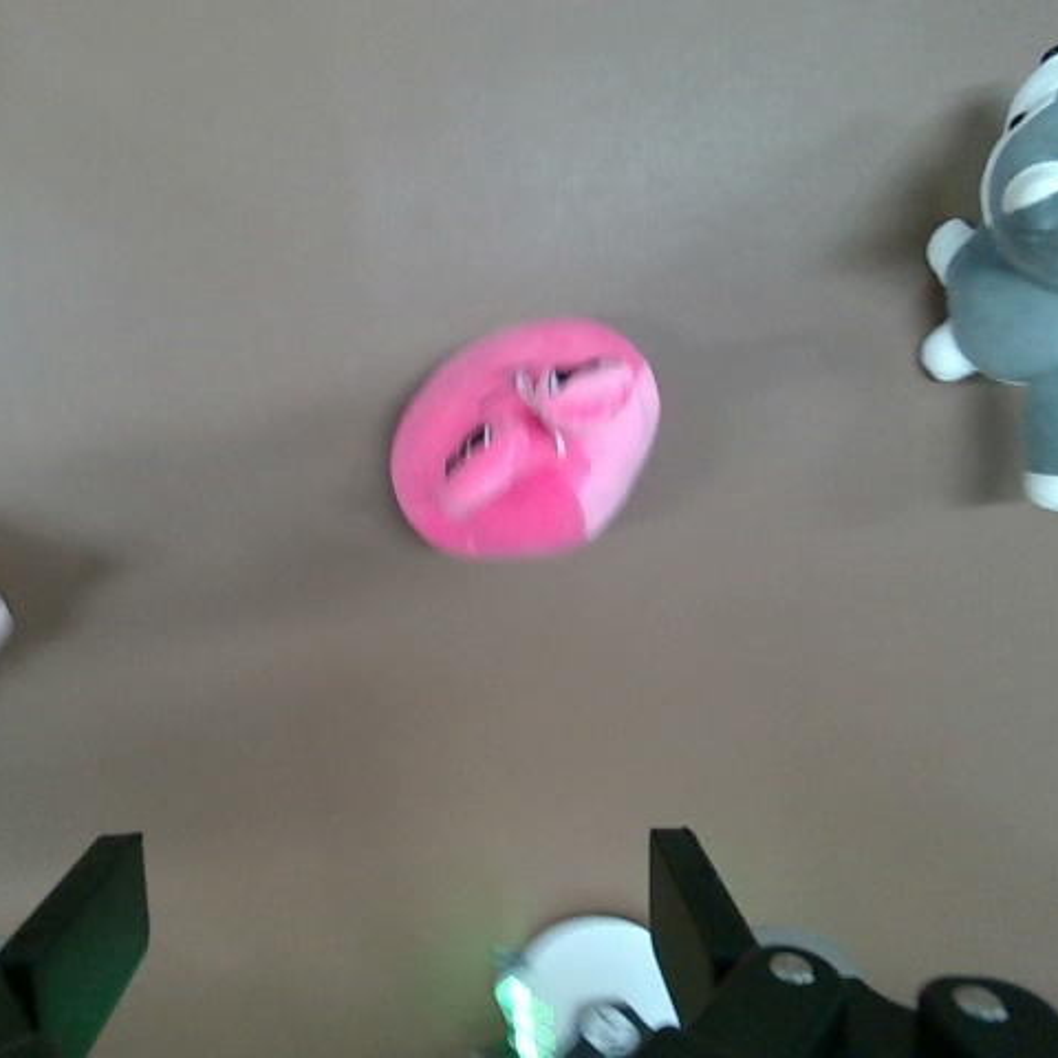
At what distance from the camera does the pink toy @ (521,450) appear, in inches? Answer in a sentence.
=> In this image, the depth of the pink toy @ (521,450) is roughly 18.8 inches.
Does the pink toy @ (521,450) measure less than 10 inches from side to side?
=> Yes
